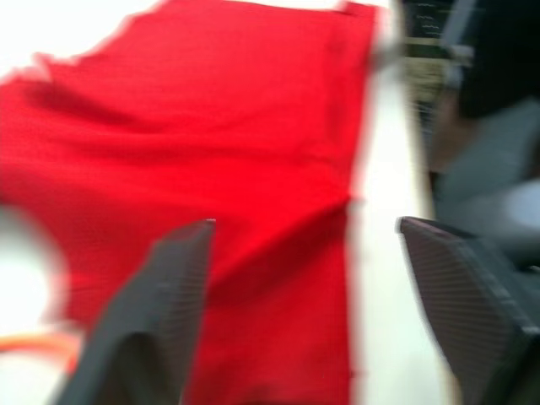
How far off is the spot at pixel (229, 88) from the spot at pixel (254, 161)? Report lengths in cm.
about 8.2 cm
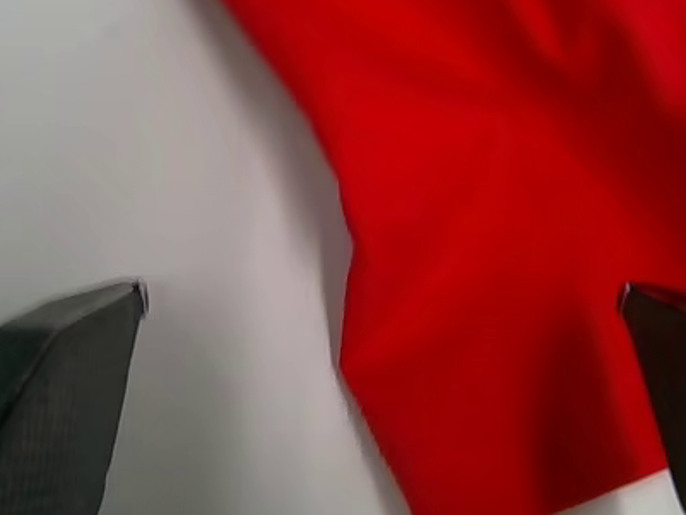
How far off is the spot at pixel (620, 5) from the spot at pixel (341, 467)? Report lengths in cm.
about 8.7 cm
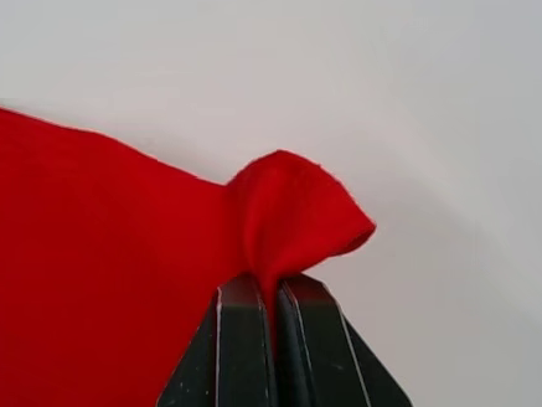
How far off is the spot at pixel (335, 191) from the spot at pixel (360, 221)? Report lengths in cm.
about 0.9 cm
